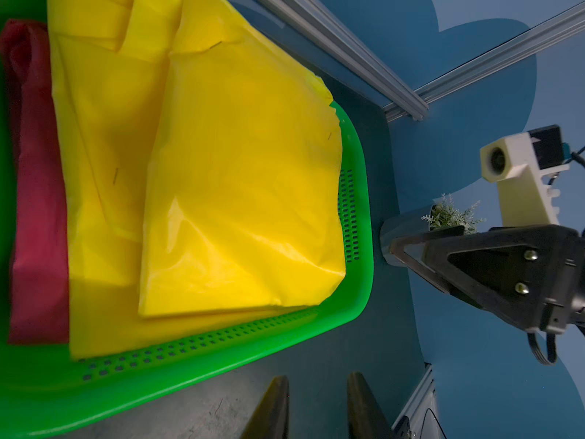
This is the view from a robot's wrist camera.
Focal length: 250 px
Along the direction of approach, how far does the magenta cloth located at (40, 253) lie ahead of the tips? A rough figure will do. Say it as you would aloud.
Answer:
seven centimetres
Which way should I jog the tool to line it up with the magenta cloth located at (40, 253), left or right?
Answer:
left
Please say distance from gripper finger tip until the basket located at (40, 395). A rough figure will do. Say it as you would aloud.
Answer:
fifteen centimetres
